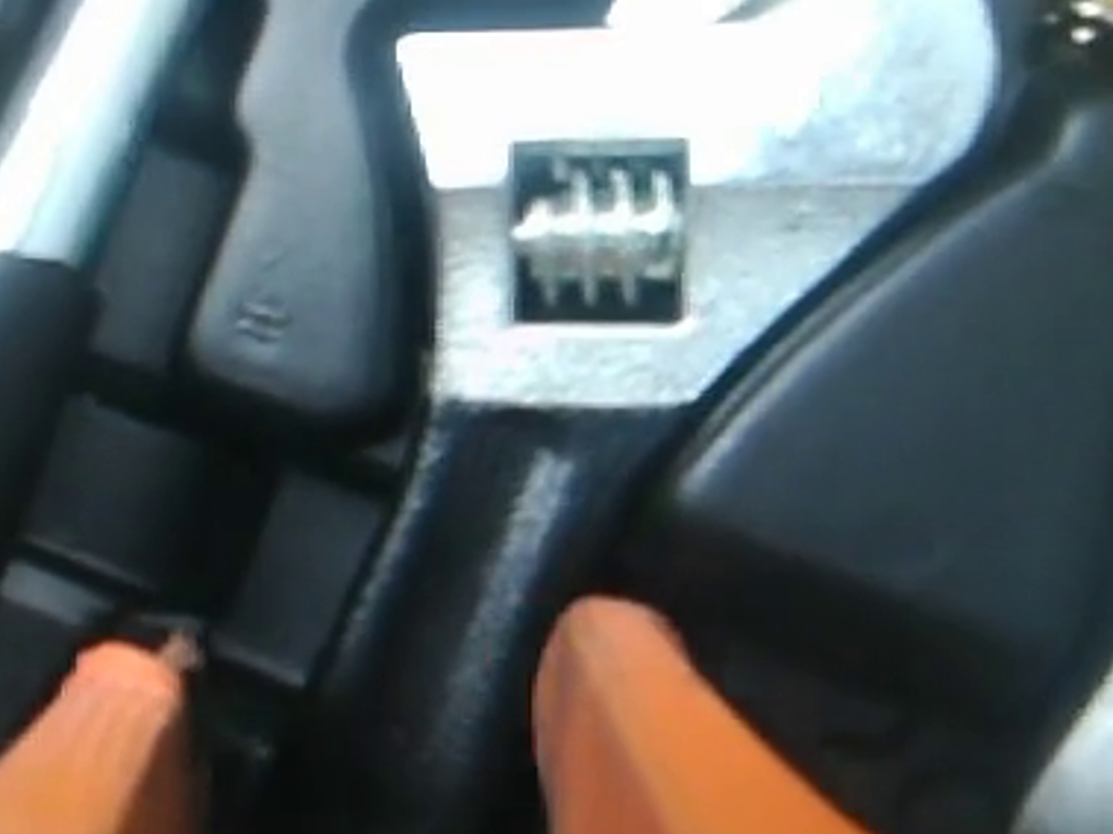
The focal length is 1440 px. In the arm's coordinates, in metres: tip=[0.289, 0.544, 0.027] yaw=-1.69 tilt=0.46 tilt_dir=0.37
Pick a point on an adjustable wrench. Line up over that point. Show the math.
Adjustable wrench: at (653, 177)
Spot straight below the gripper: (395, 707)
Gap right in the picture ≈ 0.021 m
Gap up in the picture ≈ 0.046 m
Picture right, in the arm's axes = (cos(yaw), sin(yaw)) = (cos(-1.69), sin(-1.69)) = (-0.119, -0.993)
Picture up, in the arm's axes = (-sin(yaw), cos(yaw)) = (0.993, -0.119)
Move = gap right · picture right + gap up · picture up = 0.021 · (-0.119, -0.993) + 0.046 · (0.993, -0.119) = (0.043, -0.026) m
Target = tip + move = (0.289, 0.544) + (0.043, -0.026) = (0.332, 0.518) m
Distance to move = √(0.043² + (-0.026)²) = 0.050 m
Lined up before the move (within 0.02 m)? 0.050 ≥ 0.02, so no
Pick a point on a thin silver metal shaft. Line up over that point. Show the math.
Thin silver metal shaft: at (54, 171)
Spot straight below the gripper: (395, 707)
Gap right in the picture ≈ -0.028 m
Gap up in the picture ≈ 0.045 m
Picture right, in the arm's axes = (cos(yaw), sin(yaw)) = (cos(-1.69), sin(-1.69)) = (-0.119, -0.993)
Picture up, in the arm's axes = (-sin(yaw), cos(yaw)) = (0.993, -0.119)
Move = gap right · picture right + gap up · picture up = -0.028 · (-0.119, -0.993) + 0.045 · (0.993, -0.119) = (0.048, 0.022) m
Target = tip + move = (0.289, 0.544) + (0.048, 0.022) = (0.337, 0.566) m
Distance to move = √(0.048² + 0.022²) = 0.053 m
Lined up before the move (within 0.02 m)? 0.053 ≥ 0.02, so no
